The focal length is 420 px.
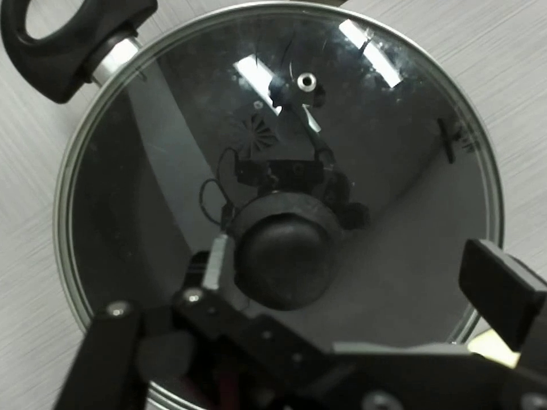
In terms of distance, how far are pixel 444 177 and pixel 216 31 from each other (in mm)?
146

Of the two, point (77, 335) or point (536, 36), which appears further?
point (77, 335)

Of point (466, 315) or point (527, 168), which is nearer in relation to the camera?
point (466, 315)

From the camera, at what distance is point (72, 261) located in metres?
0.249

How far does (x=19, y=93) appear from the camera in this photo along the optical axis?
336mm

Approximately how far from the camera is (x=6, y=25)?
221 millimetres

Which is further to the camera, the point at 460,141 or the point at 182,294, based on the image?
the point at 460,141

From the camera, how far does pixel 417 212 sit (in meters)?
0.235

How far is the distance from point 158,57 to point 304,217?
0.395 ft

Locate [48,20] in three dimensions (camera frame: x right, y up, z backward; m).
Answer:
(-0.176, 0.145, -0.326)

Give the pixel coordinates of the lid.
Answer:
[386, 143]

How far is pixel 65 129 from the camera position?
1.121 ft

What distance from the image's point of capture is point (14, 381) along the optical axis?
38.1cm

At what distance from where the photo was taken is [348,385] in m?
0.077

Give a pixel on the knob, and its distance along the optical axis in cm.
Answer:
[282,261], 19.6 cm

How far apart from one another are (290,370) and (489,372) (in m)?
0.044

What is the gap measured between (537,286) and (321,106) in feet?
0.437

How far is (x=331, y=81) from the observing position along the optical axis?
0.718 ft

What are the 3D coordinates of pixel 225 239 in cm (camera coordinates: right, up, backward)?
(-1.8, -1.3, -15.2)
